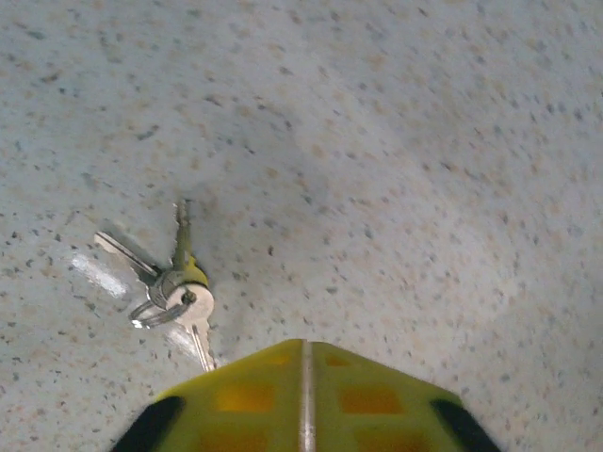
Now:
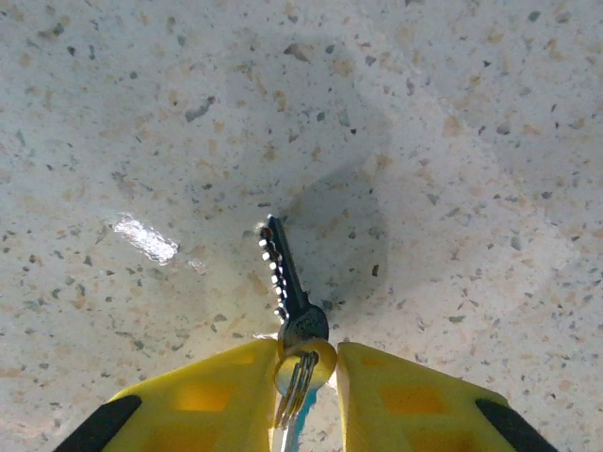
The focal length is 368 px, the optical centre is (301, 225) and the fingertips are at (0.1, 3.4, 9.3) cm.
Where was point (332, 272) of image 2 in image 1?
[239, 251]
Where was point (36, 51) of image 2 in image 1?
[36, 89]
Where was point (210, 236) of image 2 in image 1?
[151, 221]
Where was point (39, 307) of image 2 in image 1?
[14, 274]
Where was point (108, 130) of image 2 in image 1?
[82, 143]
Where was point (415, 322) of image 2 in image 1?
[301, 291]
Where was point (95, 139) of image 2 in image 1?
[72, 149]
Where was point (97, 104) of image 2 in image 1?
[76, 126]
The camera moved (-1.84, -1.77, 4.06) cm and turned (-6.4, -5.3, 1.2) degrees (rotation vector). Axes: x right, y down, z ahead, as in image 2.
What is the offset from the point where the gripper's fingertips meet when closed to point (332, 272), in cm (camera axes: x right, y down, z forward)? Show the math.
Match in image 1: (239, 251)
Lens distortion: small
With the camera's turn undone = (239, 251) rotated by (6.4, 5.3, -1.2) degrees = (274, 211)
Shift in y = 211 - 272 = -61 px
Pixels from centre = 211 - 225 = -14 px
Depth = (focal length * move down - pixels from centre * move ahead) / shift = (368 * (-1.77) - (-14) * 4.06) / (-61) = (-651.36 - (-56.84)) / (-61) = -594.52 / (-61) = 9.7 cm
Right of the camera = (x - centre x) * depth / focal length = (332 - 301) * 9.7 / 368 = 0.8 cm
Down from the camera = (y - centre y) * depth / focal length = (272 - 225) * 9.7 / 368 = 1.2 cm
From the fingertips = (right, down, depth) - fingertips = (0.8, 1.2, 9.7) - (0.1, 3.4, 9.3) = (0.7, -2.2, 0.4) cm
Would the fingertips close on that exact spot? maybe
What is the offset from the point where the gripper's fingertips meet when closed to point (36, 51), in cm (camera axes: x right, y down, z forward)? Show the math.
Match in image 1: (36, 89)
Lens distortion: small, but the point shifts too little to triangulate reliably
Depth ~ 7.7 cm
Right of the camera = (x - centre x) * depth / focal length = (36 - 301) * 7.7 / 368 = -5.5 cm
Down from the camera = (y - centre y) * depth / focal length = (51 - 225) * 7.7 / 368 = -3.6 cm
From the fingertips = (right, down, depth) - fingertips = (-5.5, -3.6, 7.7) - (0.1, 3.4, 9.3) = (-5.6, -7.0, -1.6) cm
Would the fingertips close on that exact spot? no
